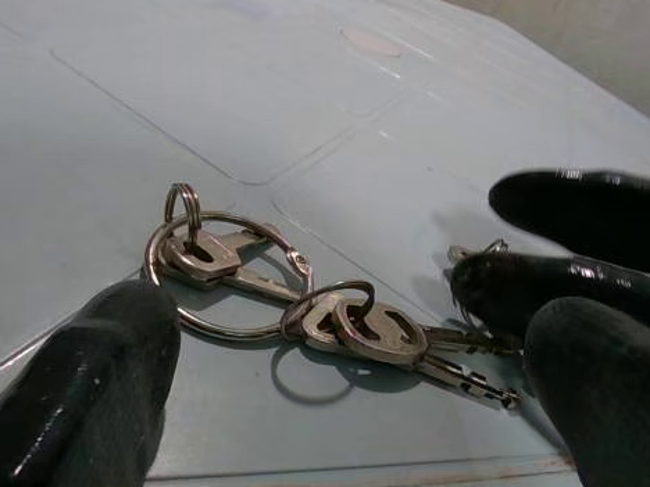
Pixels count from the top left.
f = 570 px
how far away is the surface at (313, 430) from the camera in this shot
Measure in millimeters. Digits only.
114
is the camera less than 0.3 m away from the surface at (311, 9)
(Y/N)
N.
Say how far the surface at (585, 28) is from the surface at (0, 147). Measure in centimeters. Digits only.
91.8
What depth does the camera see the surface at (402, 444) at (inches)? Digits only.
4.7
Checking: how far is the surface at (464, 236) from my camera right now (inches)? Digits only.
8.3
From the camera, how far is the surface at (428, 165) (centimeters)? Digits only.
25.9
